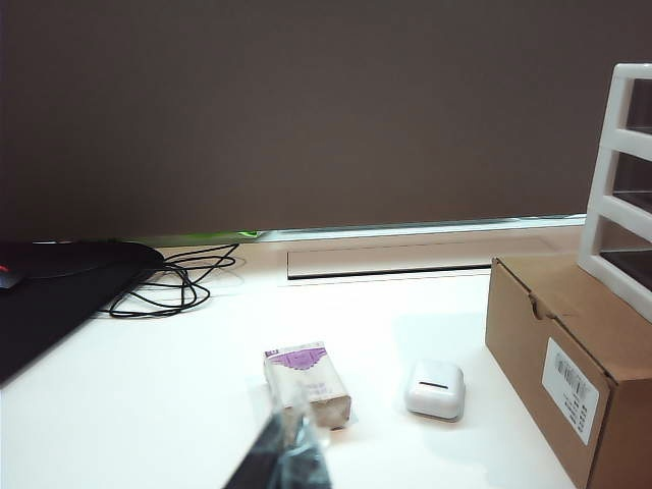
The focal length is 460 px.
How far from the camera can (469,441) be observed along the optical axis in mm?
325

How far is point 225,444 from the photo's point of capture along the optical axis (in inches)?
12.89

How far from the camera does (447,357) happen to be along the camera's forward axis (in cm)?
41.6

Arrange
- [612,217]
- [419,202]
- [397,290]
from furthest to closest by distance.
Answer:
[419,202] → [397,290] → [612,217]

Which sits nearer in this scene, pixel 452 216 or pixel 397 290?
pixel 397 290

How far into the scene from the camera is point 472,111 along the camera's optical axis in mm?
639

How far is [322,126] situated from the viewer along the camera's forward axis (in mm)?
640

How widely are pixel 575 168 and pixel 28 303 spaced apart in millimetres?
720

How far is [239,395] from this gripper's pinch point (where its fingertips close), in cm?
30.0

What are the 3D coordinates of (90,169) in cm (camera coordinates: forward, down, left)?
(65.3, -10.7, 34.4)

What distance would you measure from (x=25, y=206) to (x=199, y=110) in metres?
0.29

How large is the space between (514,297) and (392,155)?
34.8 centimetres

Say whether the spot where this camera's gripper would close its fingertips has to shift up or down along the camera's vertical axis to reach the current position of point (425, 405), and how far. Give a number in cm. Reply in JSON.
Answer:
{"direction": "down", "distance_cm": 8.1}

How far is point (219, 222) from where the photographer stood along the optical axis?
0.69 metres

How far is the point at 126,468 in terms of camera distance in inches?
12.21

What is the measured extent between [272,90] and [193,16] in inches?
5.03

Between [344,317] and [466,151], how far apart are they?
32.7cm

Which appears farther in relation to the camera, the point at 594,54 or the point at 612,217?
the point at 594,54

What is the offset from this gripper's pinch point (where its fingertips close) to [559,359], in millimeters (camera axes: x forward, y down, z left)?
(205, 35, -154)

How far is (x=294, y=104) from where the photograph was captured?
0.63m

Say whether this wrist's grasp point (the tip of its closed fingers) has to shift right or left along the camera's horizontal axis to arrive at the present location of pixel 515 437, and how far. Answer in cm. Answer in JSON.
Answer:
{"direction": "right", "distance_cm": 13.7}

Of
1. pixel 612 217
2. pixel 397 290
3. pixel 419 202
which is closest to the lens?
pixel 612 217

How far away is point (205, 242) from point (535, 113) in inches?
19.96

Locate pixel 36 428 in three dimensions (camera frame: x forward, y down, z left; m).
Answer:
(0.346, 0.137, 0.223)

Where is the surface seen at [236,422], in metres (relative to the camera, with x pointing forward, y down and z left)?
(0.348, 0.132, 0.073)

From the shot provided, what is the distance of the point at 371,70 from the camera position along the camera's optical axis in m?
0.61

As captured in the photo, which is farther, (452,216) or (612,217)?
(452,216)
